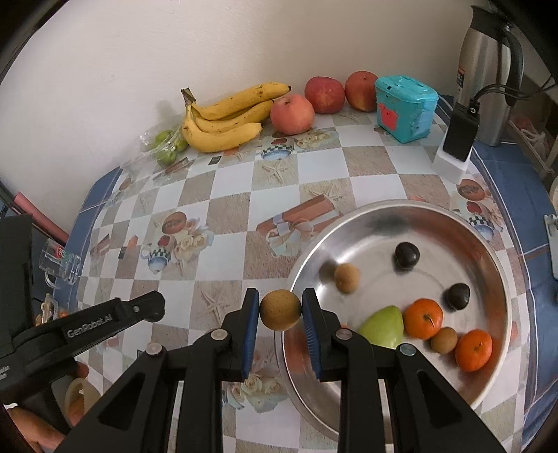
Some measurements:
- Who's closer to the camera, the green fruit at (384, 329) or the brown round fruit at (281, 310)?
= brown round fruit
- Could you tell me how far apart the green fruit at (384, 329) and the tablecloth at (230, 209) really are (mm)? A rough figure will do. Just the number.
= 235
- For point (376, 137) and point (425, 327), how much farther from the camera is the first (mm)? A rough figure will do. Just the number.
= 144
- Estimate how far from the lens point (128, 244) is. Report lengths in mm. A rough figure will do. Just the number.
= 328
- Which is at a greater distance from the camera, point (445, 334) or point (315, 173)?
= point (315, 173)
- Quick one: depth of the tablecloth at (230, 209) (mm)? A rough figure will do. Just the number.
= 286
